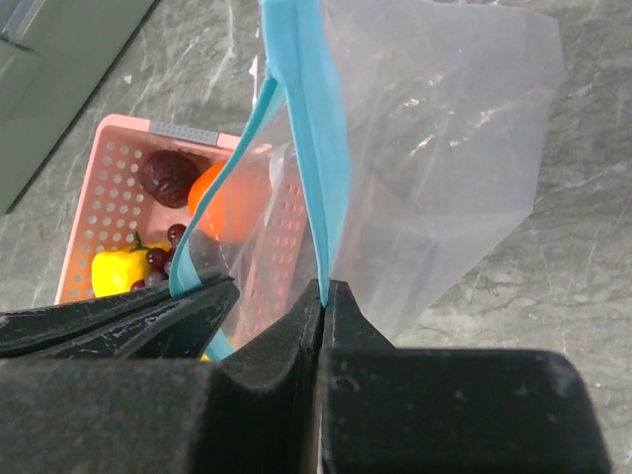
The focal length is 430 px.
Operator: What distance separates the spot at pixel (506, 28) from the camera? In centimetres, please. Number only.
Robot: 34.4
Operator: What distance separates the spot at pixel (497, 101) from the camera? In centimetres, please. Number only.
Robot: 34.3
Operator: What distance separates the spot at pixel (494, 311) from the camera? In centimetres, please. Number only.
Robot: 33.4
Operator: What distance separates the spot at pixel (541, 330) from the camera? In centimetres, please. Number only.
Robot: 31.9
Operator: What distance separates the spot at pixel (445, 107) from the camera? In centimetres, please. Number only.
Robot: 35.6
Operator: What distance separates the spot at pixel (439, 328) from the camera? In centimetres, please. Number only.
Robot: 35.2
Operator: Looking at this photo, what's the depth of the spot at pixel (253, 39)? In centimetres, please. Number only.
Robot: 45.3
